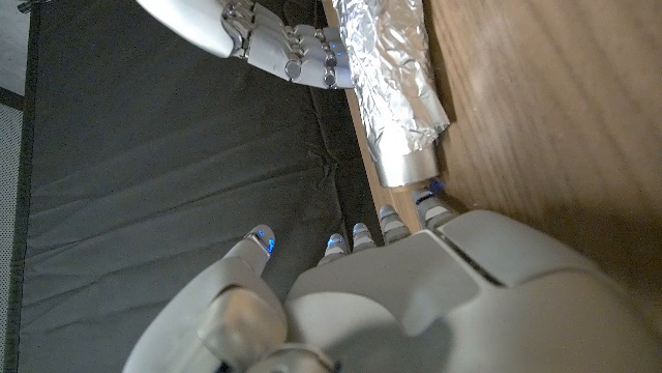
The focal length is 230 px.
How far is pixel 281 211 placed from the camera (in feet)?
1.700

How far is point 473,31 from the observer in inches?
4.44

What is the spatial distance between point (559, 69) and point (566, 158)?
1.11 inches

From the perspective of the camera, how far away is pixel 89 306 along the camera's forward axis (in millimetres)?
500

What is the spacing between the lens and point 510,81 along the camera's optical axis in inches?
3.88

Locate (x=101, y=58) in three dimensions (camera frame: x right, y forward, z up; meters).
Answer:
(-0.611, 0.628, 0.336)

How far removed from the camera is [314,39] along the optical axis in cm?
20.3

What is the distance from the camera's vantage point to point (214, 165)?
0.540 m

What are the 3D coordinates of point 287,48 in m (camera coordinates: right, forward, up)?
(-0.031, 0.186, 0.107)

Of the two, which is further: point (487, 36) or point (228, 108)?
point (228, 108)

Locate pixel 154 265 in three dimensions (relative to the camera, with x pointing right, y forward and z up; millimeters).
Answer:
(-378, 507, -148)

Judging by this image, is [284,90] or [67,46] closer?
[284,90]

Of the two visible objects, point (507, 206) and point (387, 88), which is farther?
point (387, 88)

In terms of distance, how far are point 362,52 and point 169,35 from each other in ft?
2.348

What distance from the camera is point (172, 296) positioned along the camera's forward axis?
49.2cm

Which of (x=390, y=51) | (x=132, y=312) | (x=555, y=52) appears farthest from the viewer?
(x=132, y=312)

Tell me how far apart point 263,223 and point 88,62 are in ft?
2.142

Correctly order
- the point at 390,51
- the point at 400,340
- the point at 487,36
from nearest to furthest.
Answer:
the point at 400,340 → the point at 487,36 → the point at 390,51

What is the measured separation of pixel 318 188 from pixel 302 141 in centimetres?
11.0

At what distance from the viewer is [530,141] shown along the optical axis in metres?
0.096

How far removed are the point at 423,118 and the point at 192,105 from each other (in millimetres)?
605

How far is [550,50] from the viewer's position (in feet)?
0.262

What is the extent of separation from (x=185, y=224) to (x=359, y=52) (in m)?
0.525
